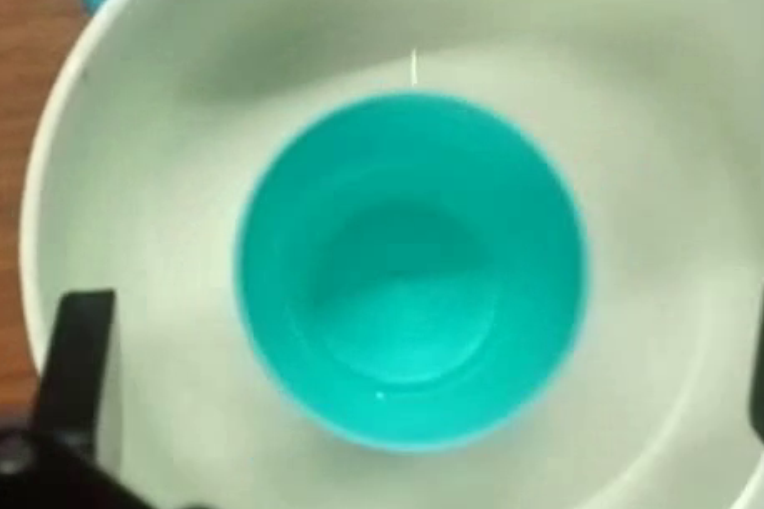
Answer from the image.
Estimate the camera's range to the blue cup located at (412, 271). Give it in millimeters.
223mm, roughly.
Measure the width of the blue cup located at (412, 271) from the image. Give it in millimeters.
61mm or so.
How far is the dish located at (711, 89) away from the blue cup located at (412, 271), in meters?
That's roughly 0.06m.
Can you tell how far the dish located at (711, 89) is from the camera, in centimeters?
About 20cm.
